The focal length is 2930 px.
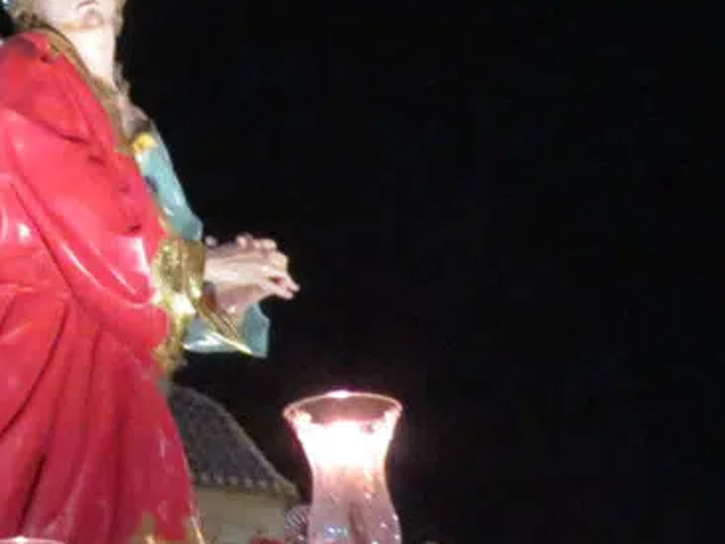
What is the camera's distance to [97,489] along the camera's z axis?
783 centimetres

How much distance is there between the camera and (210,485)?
70.2ft

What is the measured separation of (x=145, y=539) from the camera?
7.73 m

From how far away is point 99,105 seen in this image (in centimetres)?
850

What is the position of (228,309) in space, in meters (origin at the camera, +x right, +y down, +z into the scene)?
(-0.40, 0.11, 8.72)

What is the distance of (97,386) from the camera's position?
8004 millimetres

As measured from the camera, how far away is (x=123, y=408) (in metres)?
8.03

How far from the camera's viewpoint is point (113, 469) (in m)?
7.92

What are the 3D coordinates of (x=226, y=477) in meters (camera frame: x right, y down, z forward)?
(-1.00, 1.52, 21.56)

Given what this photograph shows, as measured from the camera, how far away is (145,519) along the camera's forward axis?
25.6ft

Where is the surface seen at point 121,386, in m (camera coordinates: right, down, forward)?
(-0.67, 0.32, 8.06)

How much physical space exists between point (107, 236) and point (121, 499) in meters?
0.77

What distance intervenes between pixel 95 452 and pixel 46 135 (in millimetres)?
940

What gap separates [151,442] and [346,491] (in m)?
2.30

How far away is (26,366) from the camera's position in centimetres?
790
